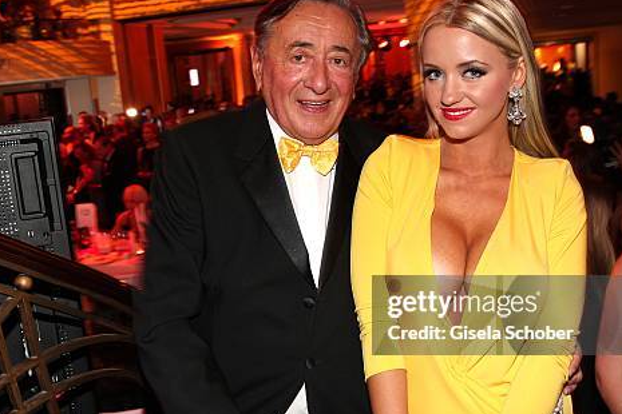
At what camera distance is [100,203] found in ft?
27.5

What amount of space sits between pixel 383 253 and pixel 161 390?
62cm

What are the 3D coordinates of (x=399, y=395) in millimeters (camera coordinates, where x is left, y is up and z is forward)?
(-194, -415, 1566)

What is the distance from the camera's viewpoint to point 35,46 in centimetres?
1591

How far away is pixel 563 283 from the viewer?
5.05ft

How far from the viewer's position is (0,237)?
1571mm

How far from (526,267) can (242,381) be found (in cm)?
77

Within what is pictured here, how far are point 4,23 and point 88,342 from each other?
16.2m

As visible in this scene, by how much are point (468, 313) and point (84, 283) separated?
96 centimetres

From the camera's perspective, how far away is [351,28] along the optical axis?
190 cm

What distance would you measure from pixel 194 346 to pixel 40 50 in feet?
52.0

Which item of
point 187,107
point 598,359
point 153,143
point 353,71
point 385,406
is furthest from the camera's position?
point 187,107

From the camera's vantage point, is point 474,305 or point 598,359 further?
point 598,359

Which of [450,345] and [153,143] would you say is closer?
[450,345]

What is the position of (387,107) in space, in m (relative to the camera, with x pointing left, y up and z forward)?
(-1.92, 2.50, 18.13)

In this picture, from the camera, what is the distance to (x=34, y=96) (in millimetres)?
17531

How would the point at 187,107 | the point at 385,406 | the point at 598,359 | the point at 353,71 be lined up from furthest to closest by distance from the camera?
the point at 187,107 → the point at 598,359 → the point at 353,71 → the point at 385,406

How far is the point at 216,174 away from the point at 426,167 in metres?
0.53

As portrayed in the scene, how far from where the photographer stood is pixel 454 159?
67.8 inches

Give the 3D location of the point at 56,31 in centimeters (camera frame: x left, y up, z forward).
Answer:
(576, 398, 1624)

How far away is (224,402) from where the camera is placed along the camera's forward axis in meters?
1.67

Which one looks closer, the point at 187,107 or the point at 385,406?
the point at 385,406

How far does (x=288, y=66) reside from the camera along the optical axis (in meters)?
1.87
